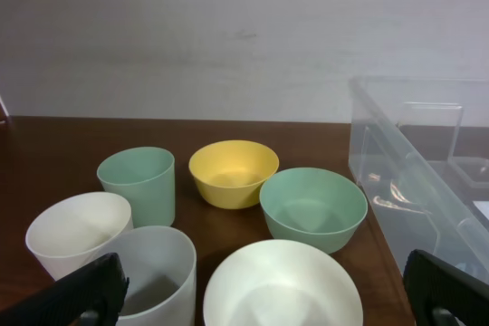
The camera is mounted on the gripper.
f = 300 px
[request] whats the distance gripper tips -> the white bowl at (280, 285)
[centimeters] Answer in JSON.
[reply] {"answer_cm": 19.7}
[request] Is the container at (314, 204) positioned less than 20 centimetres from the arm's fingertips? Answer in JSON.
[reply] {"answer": false}
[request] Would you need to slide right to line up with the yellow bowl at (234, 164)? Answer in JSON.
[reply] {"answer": false}
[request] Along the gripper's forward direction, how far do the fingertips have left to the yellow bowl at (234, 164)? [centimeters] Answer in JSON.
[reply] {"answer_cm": 33.0}
